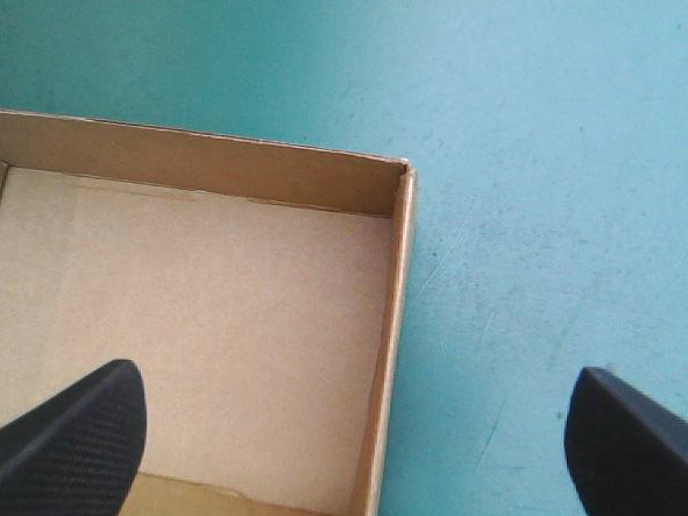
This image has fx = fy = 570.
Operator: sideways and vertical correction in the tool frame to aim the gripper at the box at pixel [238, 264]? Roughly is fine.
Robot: You'd move 7 centimetres to the left and 6 centimetres down.
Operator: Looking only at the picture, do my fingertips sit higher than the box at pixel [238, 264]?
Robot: No.
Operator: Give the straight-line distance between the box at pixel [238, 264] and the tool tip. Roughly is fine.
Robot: 25 centimetres from the fingertips.
